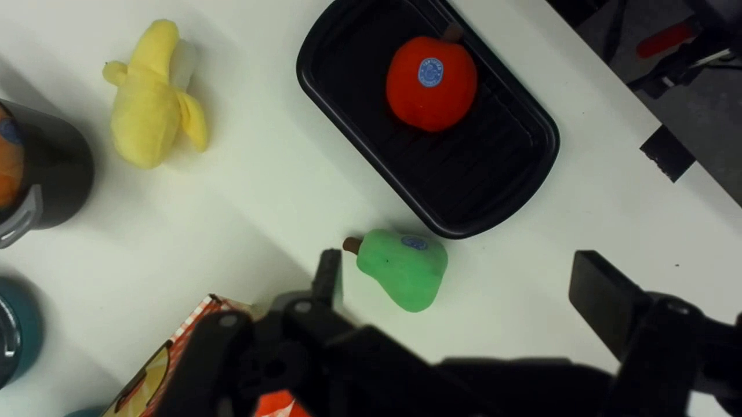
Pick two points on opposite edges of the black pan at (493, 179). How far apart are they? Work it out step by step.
True size ≈ 15.3 cm
Edge pixels: (366, 159), (489, 48)
Size in the image = sqrt((489 - 366)^2 + (159 - 48)^2) = 166 px
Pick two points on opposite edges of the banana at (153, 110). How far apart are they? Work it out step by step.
True size ≈ 9.3 cm
Edge pixels: (134, 49), (168, 156)
Size in the image = sqrt((168 - 134)^2 + (156 - 49)^2) = 112 px
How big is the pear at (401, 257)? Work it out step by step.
True size ≈ 8.1 cm
Edge pixels: (371, 229), (438, 292)
Size in the image = sqrt((438 - 371)^2 + (292 - 229)^2) = 92 px
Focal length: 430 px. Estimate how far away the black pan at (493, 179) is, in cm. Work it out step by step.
Distance from the camera = focal length * true size / size in the image = 430 * 15.3 / 166 = 39.6 cm
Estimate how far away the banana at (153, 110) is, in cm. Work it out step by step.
Distance from the camera = focal length * true size / size in the image = 430 * 9.3 / 112 = 35.7 cm
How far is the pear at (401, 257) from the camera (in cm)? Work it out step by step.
Distance from the camera = focal length * true size / size in the image = 430 * 8.1 / 92 = 37.9 cm
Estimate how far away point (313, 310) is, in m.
0.114
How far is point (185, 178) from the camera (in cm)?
41.3
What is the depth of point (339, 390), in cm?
9.7
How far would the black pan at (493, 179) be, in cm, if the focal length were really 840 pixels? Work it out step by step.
Distance from the camera = focal length * true size / size in the image = 840 * 15.3 / 166 = 77.4 cm
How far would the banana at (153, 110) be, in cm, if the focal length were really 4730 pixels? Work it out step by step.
Distance from the camera = focal length * true size / size in the image = 4730 * 9.3 / 112 = 392.8 cm
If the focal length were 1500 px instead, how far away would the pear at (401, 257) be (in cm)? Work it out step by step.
Distance from the camera = focal length * true size / size in the image = 1500 * 8.1 / 92 = 132.1 cm
